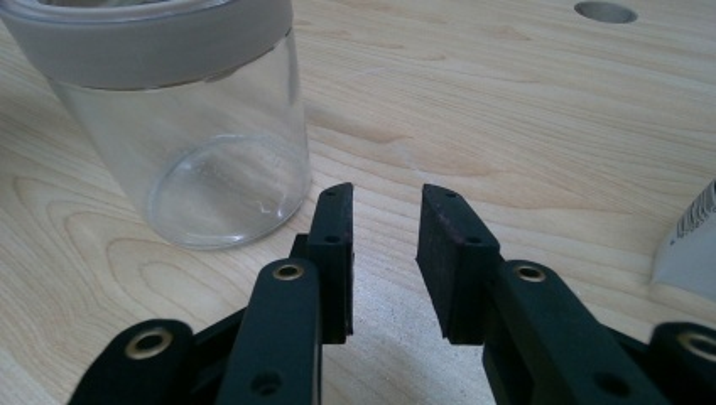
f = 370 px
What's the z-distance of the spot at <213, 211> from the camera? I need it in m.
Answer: 0.134 m
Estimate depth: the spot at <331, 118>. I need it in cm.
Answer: 21.3 cm
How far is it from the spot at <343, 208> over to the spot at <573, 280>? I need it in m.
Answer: 0.106 m
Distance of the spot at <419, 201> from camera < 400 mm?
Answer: yes
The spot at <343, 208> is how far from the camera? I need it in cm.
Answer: 8.9 cm
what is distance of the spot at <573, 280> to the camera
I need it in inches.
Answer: 5.6 in
